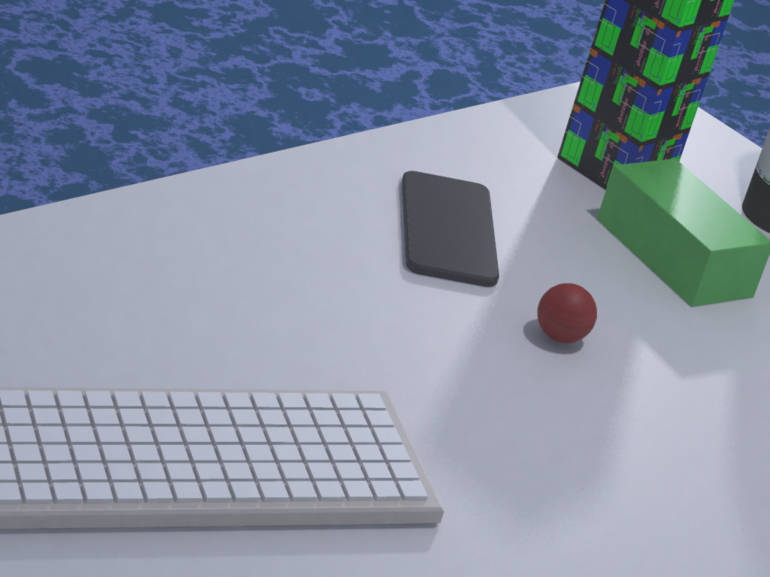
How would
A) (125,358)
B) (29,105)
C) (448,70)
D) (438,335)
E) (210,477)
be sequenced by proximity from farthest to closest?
(448,70)
(29,105)
(438,335)
(125,358)
(210,477)

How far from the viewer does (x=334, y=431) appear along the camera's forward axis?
1492mm

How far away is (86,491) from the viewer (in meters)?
1.38

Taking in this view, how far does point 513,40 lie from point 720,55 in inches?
15.66

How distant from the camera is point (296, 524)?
142.3 cm

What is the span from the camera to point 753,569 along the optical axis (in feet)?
4.91

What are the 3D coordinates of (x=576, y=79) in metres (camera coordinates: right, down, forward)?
(0.316, -0.346, 3.705)

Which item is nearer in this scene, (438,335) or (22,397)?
(22,397)

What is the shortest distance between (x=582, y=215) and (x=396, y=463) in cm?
44.9

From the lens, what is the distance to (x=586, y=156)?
1913mm

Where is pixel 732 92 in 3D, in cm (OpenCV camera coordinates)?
(58.8, -33.3, 380.2)

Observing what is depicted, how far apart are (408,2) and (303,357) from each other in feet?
7.50

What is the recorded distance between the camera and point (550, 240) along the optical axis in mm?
1812

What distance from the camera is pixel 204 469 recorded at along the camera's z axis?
142.5 centimetres

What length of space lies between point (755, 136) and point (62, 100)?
1.16 meters

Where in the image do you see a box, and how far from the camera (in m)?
(684, 231), 1.769 m

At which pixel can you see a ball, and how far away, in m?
(567, 312), 1.656 m

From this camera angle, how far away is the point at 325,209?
1772mm

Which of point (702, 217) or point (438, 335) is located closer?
point (438, 335)
